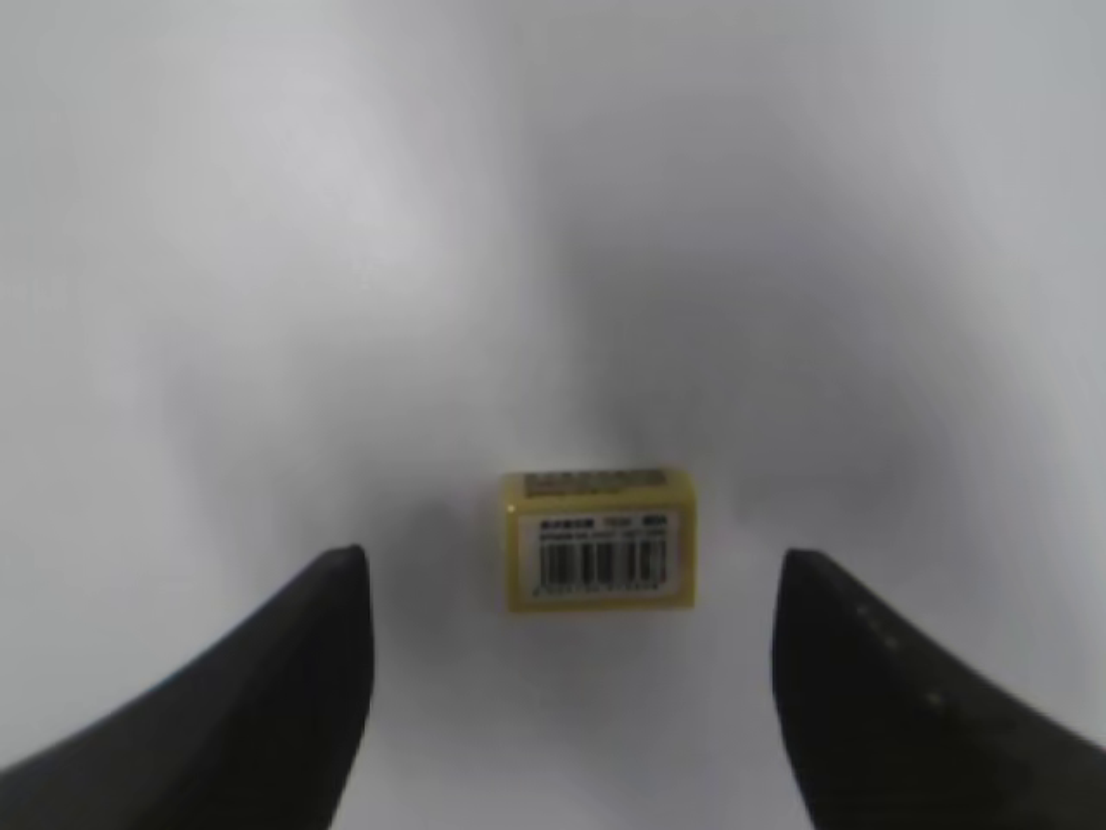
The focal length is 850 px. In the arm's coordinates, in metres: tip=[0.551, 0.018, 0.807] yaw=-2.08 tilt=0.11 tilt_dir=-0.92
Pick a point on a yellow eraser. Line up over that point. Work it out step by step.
Yellow eraser: pixel (597, 540)
Spot straight below the gripper: (565, 564)
Gap right in the picture ≈ 0.006 m
Gap up in the picture ≈ 0.004 m
Picture right, in the arm's axes = (cos(yaw), sin(yaw)) = (cos(-2.08), sin(-2.08)) = (-0.487, -0.873)
Picture up, in the arm's axes = (-sin(yaw), cos(yaw)) = (0.873, -0.487)
Move = gap right × picture right + gap up × picture up = 0.006 × (-0.487, -0.873) + 0.004 × (0.873, -0.487) = (0.001, -0.007) m
New position = tip + move = (0.551, 0.018) + (0.001, -0.007) = (0.552, 0.011) m
Length of the move = √(0.001² + (-0.007)²) = 0.007 m
Lined up to begin with (within 0.02 m)? 0.007 < 0.02, so yes
